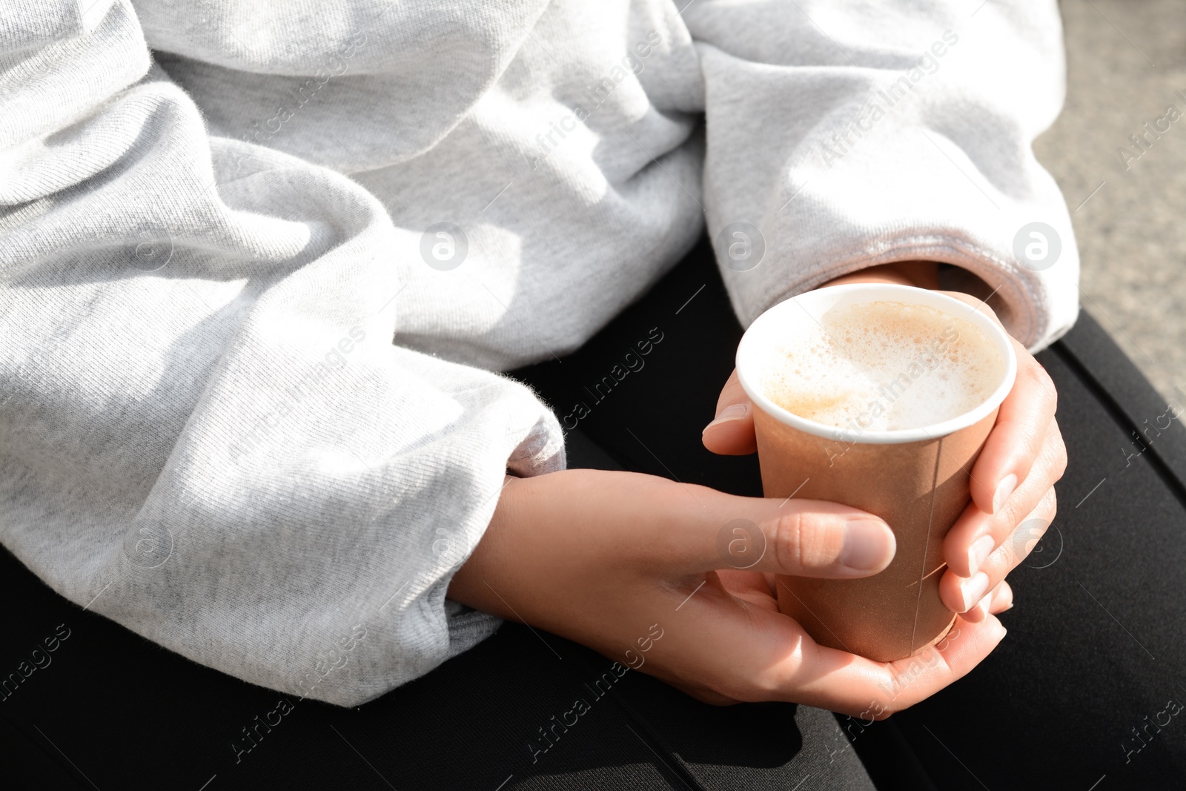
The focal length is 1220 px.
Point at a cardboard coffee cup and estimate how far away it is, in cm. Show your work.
Pixel: (872, 476)
Opposite edges: (854, 287), (889, 660)
Size in pixels = √((889 - 854)² + (660 - 287)²) = 375 px
Actual size ≈ 10.6 cm
Depth = focal length × actual size / size in pixels = 1220 × 10.6 / 375 = 34.5 cm
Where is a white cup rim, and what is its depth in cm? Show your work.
Pixel: (877, 296)
Opposite edges: (737, 355), (1017, 364)
Size in pixels = √((1017 - 737)² + (364 - 355)²) = 280 px
Actual size ≈ 7.8 cm
Depth = focal length × actual size / size in pixels = 1220 × 7.8 / 280 = 34.0 cm
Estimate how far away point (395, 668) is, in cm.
35.0
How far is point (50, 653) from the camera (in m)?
0.39
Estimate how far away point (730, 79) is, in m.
0.47
